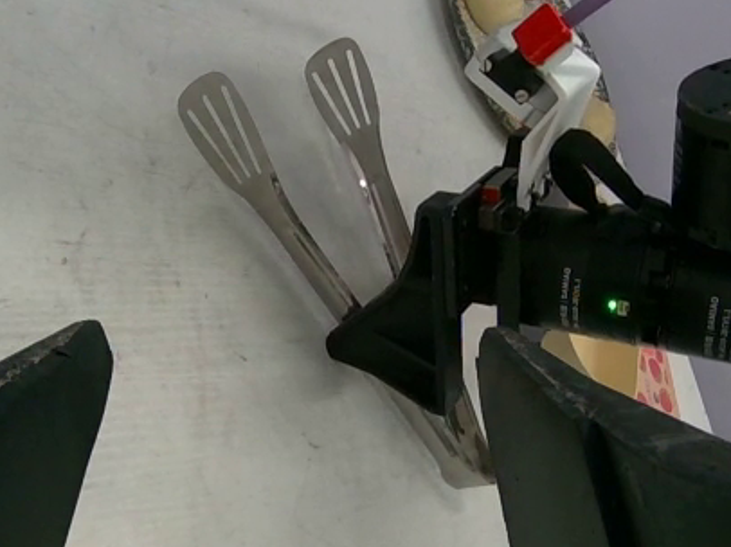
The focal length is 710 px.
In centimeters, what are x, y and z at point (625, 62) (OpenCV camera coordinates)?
(30.9, -25.2, 85.7)

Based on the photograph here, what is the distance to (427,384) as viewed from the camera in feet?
1.09

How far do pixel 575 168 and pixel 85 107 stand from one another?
217mm

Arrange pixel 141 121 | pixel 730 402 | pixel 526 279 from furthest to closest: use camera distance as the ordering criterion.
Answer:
1. pixel 730 402
2. pixel 141 121
3. pixel 526 279

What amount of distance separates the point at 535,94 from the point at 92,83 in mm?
197

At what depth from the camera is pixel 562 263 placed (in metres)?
0.30

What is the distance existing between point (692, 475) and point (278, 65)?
0.39m

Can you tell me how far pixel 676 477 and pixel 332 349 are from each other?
0.969ft

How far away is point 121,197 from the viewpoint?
310 millimetres

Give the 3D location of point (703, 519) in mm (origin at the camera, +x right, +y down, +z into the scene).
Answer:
(30, 22, 65)

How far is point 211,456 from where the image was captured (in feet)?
1.00

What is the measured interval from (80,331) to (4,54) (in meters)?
0.21

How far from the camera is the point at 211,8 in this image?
39.0 cm

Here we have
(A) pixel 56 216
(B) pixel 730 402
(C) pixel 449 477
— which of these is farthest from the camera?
(B) pixel 730 402

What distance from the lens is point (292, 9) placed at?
44.5cm

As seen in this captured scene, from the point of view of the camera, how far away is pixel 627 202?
0.973ft

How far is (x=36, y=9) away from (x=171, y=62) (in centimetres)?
7.1

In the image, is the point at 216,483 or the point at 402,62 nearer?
the point at 216,483

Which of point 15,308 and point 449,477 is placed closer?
point 15,308

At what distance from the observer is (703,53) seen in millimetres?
804

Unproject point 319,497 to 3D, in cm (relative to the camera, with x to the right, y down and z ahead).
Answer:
(-2.2, 10.8, 34.1)

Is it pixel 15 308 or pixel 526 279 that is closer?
pixel 15 308

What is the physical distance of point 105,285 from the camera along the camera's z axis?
0.29m
